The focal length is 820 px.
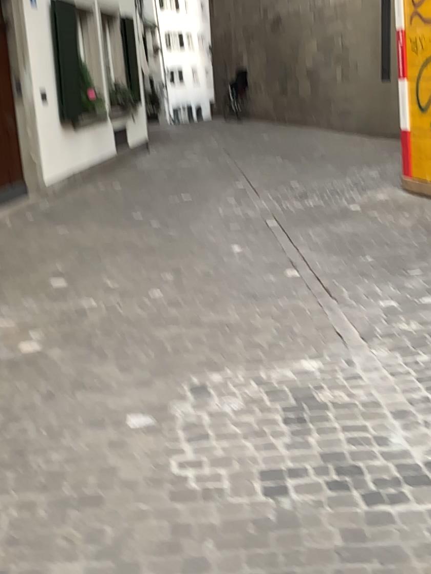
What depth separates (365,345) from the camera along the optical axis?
4281mm

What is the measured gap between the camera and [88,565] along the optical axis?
2.58 m

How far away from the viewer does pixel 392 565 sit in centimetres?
251

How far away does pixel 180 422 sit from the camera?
3534mm

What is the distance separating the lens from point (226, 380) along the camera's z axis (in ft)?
13.0

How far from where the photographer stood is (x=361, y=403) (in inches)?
142

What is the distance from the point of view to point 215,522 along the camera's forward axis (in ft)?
9.08

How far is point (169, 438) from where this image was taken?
3.40 metres
